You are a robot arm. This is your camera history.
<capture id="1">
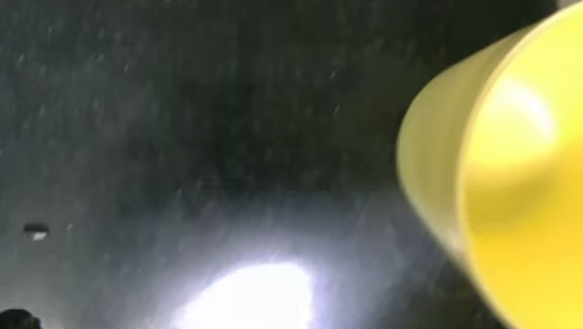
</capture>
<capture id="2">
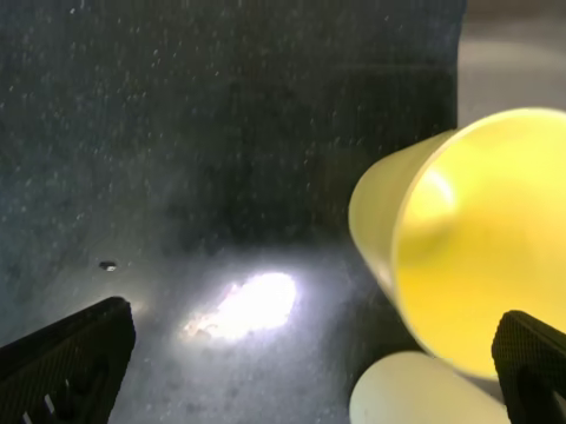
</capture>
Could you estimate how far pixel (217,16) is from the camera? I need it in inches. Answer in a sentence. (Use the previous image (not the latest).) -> Pixel (217,16) appears at a camera distance of 7.9in.
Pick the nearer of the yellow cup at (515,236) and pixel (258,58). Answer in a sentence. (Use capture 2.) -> From the camera's viewpoint, the closer of the yellow cup at (515,236) and pixel (258,58) is the yellow cup at (515,236).
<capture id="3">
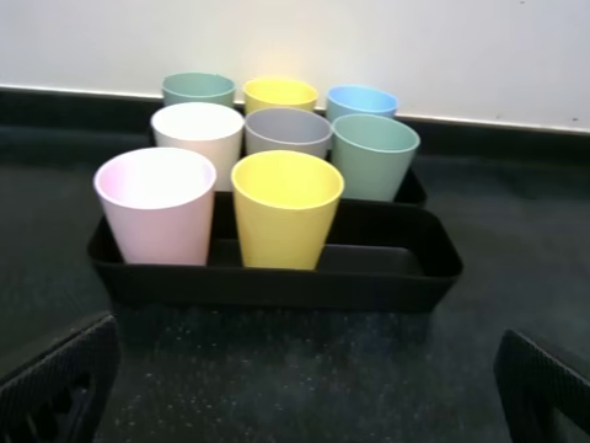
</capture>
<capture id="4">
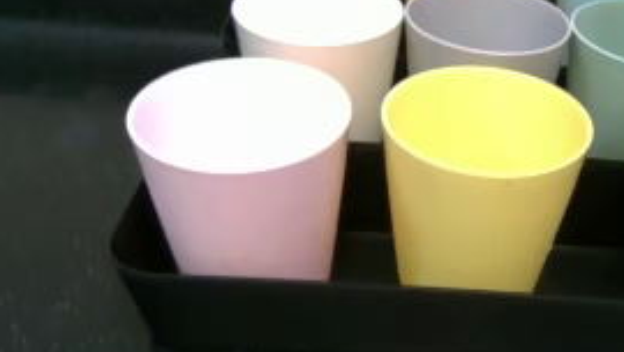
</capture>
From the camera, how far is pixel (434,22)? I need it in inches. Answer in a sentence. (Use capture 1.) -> The distance between the camera and pixel (434,22) comes out to 8.2in.
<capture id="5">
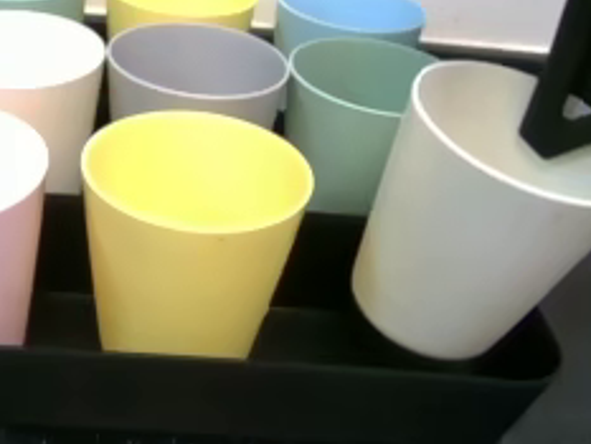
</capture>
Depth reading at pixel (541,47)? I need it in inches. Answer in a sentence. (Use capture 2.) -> The scene depth at pixel (541,47) is 7.6in.
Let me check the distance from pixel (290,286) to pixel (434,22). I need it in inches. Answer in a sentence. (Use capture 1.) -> The estimated distance from pixel (434,22) to pixel (290,286) is 3.9in.
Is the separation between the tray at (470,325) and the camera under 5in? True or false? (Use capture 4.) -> false
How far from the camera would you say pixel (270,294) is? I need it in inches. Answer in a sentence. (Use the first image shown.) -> Looking through the camera, pixel (270,294) is about 8.2in away.
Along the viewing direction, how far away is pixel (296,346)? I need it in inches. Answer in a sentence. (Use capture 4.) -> Measured from the camera, pixel (296,346) is 11.4in away.
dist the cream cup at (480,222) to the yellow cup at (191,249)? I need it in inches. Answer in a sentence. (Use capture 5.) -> The yellow cup at (191,249) lies at a distance from the cream cup at (480,222) of about 3.4in.
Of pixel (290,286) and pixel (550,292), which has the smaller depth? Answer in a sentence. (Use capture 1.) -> Between pixel (290,286) and pixel (550,292), the one closer to the camera is pixel (550,292).
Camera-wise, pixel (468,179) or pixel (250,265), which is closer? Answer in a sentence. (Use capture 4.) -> Checking pixel (468,179) against pixel (250,265), the one with less depth is pixel (468,179).
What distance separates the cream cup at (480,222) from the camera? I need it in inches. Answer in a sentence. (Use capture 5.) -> The range from the camera to the cream cup at (480,222) is 10.0in.
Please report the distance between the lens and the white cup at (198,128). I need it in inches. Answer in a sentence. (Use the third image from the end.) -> The estimated depth of the white cup at (198,128) from the camera is 13.8in.
